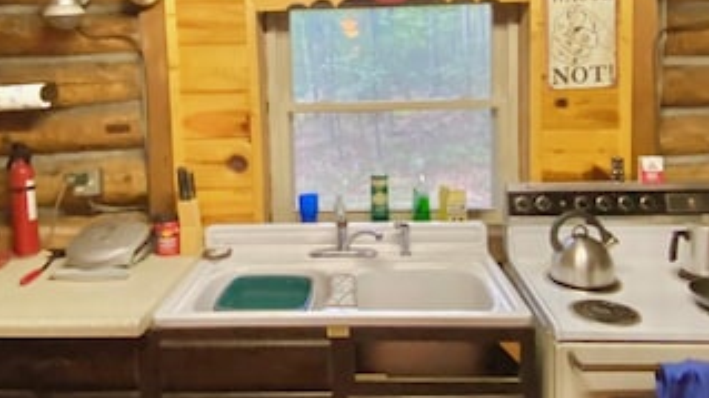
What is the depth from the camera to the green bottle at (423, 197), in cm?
243.4
